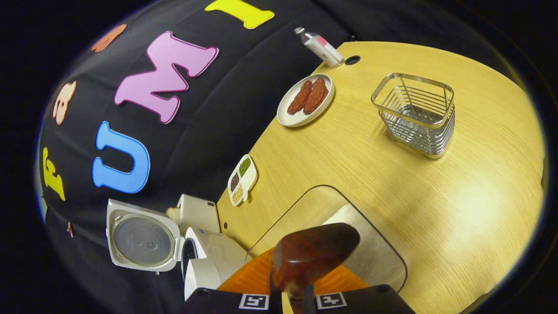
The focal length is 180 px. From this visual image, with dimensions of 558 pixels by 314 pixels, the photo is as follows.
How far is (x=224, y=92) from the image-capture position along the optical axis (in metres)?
0.576

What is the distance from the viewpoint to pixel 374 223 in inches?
8.01

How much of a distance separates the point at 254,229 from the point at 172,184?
473mm

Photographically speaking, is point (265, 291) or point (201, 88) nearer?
point (265, 291)

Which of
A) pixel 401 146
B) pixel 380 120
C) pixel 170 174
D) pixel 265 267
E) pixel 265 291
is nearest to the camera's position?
pixel 265 291

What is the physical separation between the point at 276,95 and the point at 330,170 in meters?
0.474

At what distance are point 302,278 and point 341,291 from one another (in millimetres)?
25

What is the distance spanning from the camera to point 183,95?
1.698 feet

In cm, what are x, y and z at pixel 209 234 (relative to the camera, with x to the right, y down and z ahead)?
(-17.6, 21.2, 35.7)

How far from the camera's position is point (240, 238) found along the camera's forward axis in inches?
17.59

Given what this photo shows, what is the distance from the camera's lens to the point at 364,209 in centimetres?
22.8

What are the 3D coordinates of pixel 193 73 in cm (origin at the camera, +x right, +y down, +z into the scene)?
(-31.3, -34.9, 49.4)

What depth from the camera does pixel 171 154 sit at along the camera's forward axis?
59.0 cm

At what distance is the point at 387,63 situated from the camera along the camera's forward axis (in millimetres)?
293

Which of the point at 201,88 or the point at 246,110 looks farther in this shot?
the point at 246,110

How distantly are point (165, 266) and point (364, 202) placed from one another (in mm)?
607

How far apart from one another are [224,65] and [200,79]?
10.3 centimetres

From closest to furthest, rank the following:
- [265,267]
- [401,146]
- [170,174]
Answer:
1. [265,267]
2. [401,146]
3. [170,174]

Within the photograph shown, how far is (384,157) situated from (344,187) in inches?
3.61

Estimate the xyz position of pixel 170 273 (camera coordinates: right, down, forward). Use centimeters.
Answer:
(-55.7, 61.5, 51.8)

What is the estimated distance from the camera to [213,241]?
1.058 ft

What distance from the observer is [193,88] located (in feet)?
1.709

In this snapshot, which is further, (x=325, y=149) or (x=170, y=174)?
(x=170, y=174)
